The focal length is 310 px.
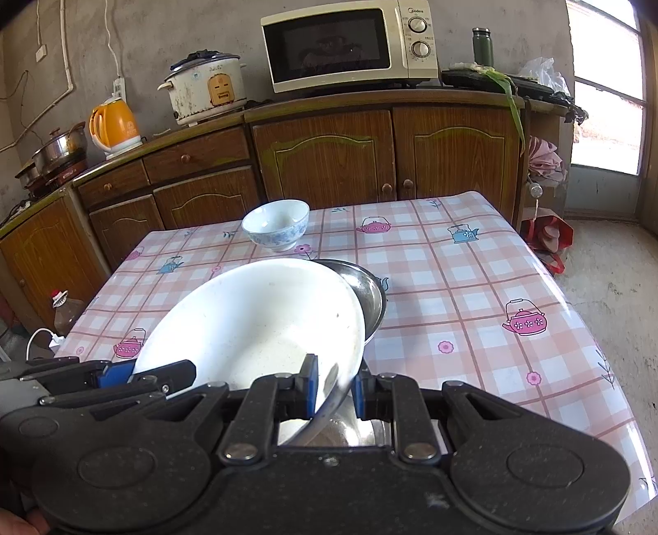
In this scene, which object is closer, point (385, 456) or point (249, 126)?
point (385, 456)

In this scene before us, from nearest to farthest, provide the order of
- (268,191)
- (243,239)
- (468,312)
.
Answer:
(468,312), (243,239), (268,191)

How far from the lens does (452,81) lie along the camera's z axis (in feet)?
2.412

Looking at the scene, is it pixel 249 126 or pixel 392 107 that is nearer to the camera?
pixel 392 107

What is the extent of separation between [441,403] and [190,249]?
0.676m

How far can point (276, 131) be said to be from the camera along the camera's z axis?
72.8cm

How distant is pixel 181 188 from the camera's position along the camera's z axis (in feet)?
2.777

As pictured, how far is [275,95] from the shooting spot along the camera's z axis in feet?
3.472

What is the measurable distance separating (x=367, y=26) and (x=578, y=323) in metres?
0.820

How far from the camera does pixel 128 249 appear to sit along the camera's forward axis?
993mm

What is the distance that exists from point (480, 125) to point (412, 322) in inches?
24.23

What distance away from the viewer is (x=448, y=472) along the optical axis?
0.161ft

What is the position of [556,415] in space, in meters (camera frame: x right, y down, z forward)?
(0.241, 0.134, 0.239)

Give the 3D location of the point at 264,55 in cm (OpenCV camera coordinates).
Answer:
(-26.3, -94.0, 95.1)

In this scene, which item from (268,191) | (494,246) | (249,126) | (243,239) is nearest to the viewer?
(494,246)

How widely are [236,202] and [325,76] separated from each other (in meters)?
0.453

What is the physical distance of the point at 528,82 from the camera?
591 millimetres

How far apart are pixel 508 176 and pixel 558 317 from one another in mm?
572

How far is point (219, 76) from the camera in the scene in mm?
768

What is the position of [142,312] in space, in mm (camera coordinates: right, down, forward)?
(-346, 43, 490)

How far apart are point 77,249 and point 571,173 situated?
244.8cm

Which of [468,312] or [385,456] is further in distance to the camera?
[468,312]

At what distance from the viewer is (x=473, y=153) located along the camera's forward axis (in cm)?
70.7
